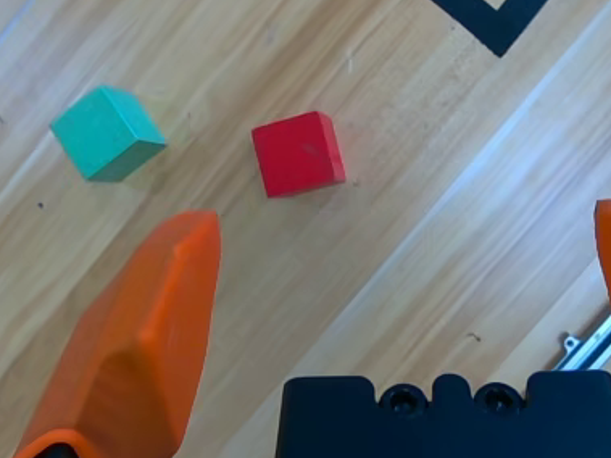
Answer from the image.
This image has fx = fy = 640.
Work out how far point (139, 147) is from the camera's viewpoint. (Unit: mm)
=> 378
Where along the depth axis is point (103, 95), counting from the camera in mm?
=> 368
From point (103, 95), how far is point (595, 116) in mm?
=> 283
